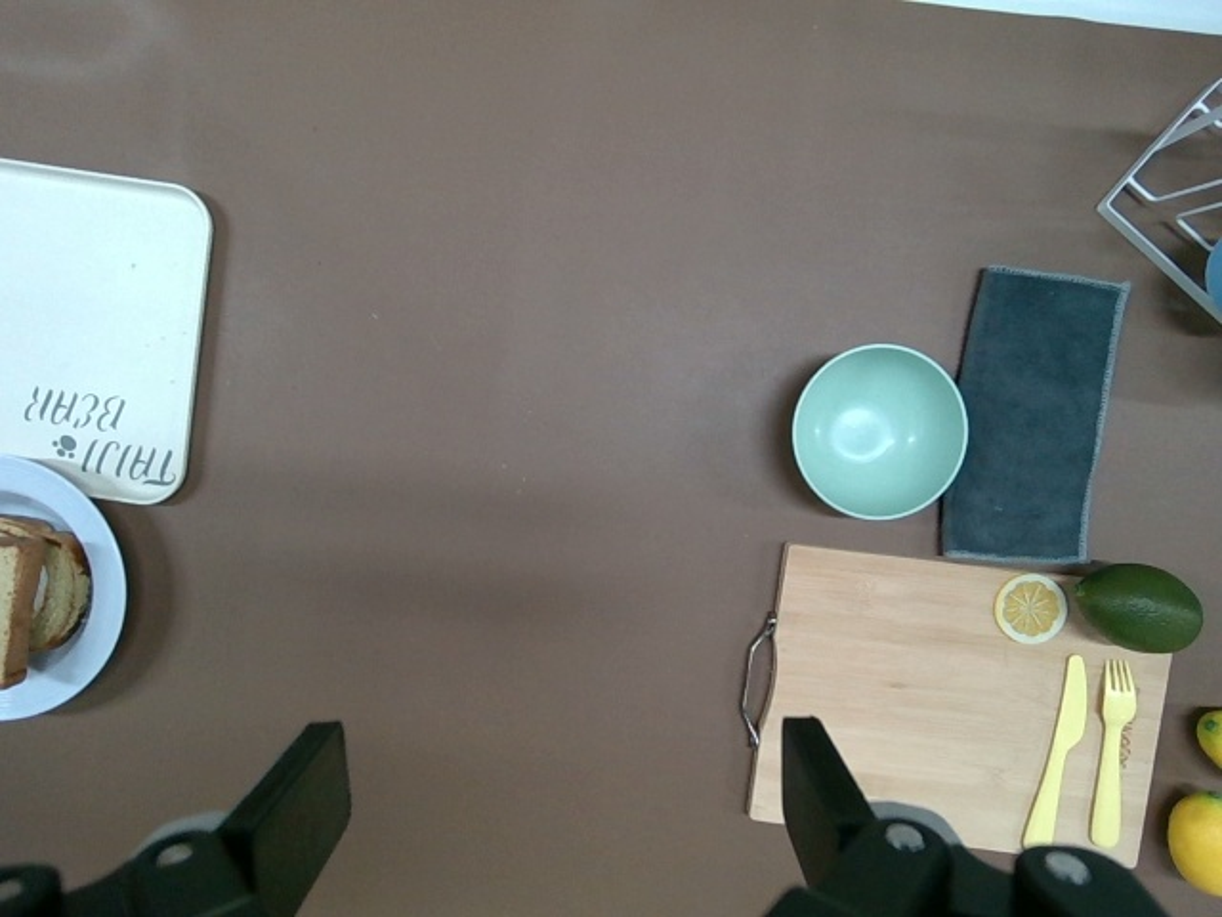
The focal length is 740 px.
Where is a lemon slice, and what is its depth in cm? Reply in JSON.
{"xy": [1028, 610], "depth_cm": 59.9}
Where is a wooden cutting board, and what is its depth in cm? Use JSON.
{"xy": [936, 707], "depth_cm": 60.6}
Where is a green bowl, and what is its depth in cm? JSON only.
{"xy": [881, 419], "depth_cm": 59.4}
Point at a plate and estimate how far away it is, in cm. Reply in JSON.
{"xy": [31, 488], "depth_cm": 59.8}
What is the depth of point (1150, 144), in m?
0.594
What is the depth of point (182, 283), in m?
0.604
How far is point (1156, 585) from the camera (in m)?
0.545
